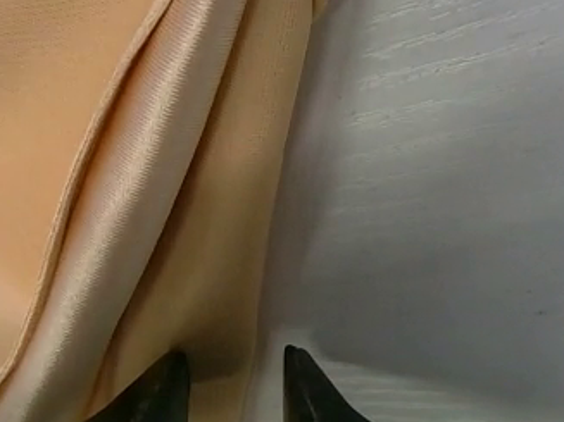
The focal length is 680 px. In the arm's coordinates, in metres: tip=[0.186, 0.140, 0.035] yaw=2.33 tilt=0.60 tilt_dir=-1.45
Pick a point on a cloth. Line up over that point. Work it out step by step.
Cloth: pixel (104, 18)
Where the gripper would land: (241, 358)
Gap right in the picture ≈ -0.020 m
Gap up in the picture ≈ 0.072 m
Picture right, in the arm's axes = (cos(yaw), sin(yaw)) = (cos(2.33), sin(2.33)) = (-0.688, 0.725)
Picture up, in the arm's axes = (-sin(yaw), cos(yaw)) = (-0.725, -0.688)
Move = gap right * picture right + gap up * picture up = -0.020 * (-0.688, 0.725) + 0.072 * (-0.725, -0.688) = (-0.038, -0.064) m
New position = tip + move = (0.186, 0.140) + (-0.038, -0.064) = (0.148, 0.076) m
Distance to move = sqrt((-0.038)^2 + (-0.064)^2) = 0.074 m
Lined up before moving (within 0.02 m)? 0.074 >= 0.02, so no
